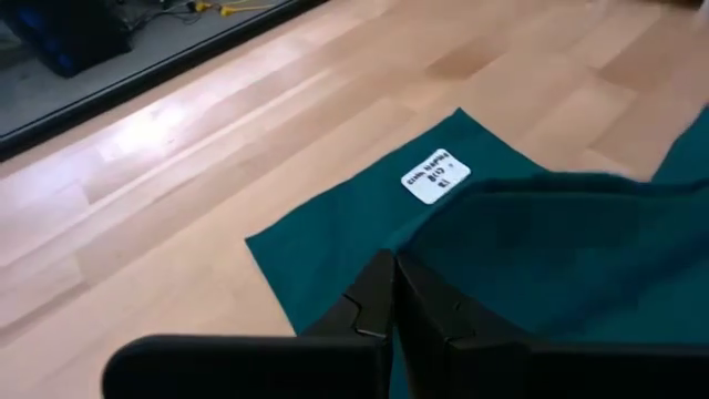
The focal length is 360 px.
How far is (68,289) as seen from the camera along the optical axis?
0.279 meters

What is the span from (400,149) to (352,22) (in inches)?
10.23

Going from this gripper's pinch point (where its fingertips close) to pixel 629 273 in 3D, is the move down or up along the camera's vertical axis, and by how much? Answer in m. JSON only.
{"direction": "down", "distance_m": 0.027}

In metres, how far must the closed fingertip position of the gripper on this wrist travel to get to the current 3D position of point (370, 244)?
0.164

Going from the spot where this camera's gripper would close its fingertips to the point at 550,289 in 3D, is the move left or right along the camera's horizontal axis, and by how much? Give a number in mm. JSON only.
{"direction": "right", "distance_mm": 113}

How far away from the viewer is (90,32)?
2.110m

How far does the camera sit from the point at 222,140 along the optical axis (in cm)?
37.1

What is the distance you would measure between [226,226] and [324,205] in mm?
84

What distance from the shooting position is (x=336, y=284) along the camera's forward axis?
0.841 feet

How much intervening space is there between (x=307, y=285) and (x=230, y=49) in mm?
377

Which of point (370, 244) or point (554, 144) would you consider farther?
point (554, 144)

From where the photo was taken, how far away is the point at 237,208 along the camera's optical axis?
12.23 inches

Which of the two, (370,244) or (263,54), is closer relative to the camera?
(370,244)

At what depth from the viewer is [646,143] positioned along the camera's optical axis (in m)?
0.302

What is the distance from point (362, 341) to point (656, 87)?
0.441 meters

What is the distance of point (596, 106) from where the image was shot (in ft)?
1.104

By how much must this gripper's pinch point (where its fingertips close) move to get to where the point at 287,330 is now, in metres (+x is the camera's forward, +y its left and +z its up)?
(0.130, 0.057, -0.067)

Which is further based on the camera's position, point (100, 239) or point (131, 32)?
point (131, 32)

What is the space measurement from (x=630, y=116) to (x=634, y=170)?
0.225ft

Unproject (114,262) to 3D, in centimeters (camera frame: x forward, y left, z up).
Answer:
(29.1, 19.9, -4.8)

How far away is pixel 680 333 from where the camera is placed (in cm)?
21.2

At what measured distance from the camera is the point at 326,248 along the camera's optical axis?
0.902 ft

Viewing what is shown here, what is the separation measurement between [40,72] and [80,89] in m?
0.442

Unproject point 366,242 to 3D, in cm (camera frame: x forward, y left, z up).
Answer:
(27.4, -0.6, -3.0)

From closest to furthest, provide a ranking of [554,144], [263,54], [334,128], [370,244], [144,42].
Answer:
[370,244], [554,144], [334,128], [263,54], [144,42]

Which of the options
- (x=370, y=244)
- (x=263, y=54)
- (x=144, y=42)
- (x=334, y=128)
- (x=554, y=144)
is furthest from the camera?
(x=144, y=42)

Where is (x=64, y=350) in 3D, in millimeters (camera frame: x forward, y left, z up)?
(249, 206, -104)
